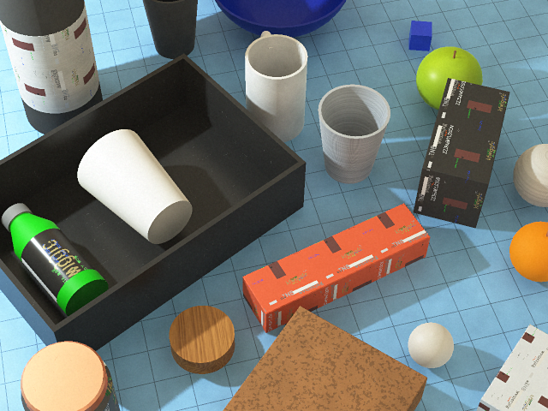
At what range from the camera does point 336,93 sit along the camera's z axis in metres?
1.058

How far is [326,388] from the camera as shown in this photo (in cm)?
89.9

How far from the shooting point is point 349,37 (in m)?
1.227

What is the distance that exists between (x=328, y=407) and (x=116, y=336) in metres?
0.226

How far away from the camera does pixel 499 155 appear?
1.119 meters

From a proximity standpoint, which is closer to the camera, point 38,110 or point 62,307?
point 62,307

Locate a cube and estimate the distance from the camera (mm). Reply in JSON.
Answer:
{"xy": [420, 35], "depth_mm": 1195}

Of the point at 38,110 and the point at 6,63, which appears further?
the point at 6,63

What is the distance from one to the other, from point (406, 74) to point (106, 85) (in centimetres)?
35.1

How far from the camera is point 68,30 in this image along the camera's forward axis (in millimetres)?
1014

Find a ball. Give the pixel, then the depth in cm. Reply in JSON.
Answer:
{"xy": [431, 345], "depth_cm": 93.2}

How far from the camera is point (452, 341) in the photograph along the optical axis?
3.099 feet

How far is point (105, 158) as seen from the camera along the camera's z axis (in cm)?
101.2

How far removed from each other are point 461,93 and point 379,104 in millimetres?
90

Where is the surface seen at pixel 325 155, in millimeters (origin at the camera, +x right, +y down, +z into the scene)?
(55, -53, 1074)

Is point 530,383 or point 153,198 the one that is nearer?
point 530,383

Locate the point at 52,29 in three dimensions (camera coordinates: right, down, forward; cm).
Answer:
(-21.9, -17.4, 100.1)

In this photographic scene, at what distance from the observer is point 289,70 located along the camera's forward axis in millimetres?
1116

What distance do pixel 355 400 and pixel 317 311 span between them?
0.129 m
